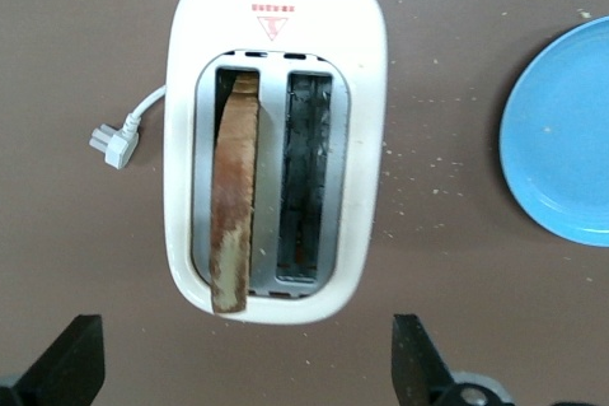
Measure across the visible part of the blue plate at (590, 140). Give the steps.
Real span ≈ 19.0 cm
Edge pixels: (591, 22), (591, 243)
Span in pixels = 243 − 22 = 221 px
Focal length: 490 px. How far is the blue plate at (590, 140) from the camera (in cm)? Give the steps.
Distance from the camera = focal length × real span ÷ span in pixels = 490 × 19.0 ÷ 221 = 42.1 cm
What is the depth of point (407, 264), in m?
0.465
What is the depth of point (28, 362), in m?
0.510
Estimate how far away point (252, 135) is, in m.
0.245
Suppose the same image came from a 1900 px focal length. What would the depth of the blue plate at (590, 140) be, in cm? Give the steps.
Distance from the camera = focal length × real span ÷ span in pixels = 1900 × 19.0 ÷ 221 = 163.3 cm
